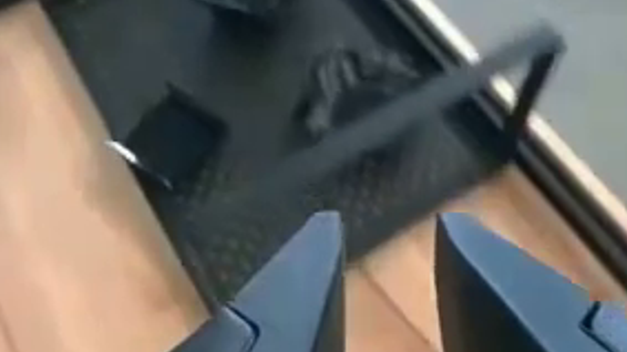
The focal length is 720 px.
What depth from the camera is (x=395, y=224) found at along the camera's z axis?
0.493 metres

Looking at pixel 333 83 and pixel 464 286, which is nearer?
pixel 464 286

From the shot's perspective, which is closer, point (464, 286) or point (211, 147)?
point (464, 286)

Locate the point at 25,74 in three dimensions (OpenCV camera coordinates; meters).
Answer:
(-0.222, -0.079, 0.561)

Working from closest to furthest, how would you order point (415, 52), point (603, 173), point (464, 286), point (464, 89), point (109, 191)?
point (464, 286)
point (464, 89)
point (109, 191)
point (415, 52)
point (603, 173)

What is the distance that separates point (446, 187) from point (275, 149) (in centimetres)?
12.4

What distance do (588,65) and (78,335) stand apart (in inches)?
55.83

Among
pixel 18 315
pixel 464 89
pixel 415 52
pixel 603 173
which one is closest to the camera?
pixel 464 89

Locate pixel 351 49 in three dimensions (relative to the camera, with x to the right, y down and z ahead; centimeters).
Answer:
(2.9, -9.4, 53.2)

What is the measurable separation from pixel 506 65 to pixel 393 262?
0.167 m

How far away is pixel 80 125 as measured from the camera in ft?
1.764

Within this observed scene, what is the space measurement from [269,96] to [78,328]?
20.9 cm

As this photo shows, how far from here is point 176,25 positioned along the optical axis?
57.9 cm

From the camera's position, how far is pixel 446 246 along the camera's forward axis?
0.329ft

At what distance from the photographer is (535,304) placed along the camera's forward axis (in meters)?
0.076

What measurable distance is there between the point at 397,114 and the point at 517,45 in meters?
0.079

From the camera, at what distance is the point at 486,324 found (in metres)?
0.085

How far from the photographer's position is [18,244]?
0.495m

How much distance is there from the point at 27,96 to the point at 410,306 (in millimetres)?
325

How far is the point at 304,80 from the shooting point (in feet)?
1.811

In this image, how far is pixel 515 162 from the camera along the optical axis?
0.511 metres

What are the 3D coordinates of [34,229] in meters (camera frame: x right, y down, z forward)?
(-0.189, 0.035, 0.500)

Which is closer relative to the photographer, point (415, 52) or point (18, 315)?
point (18, 315)
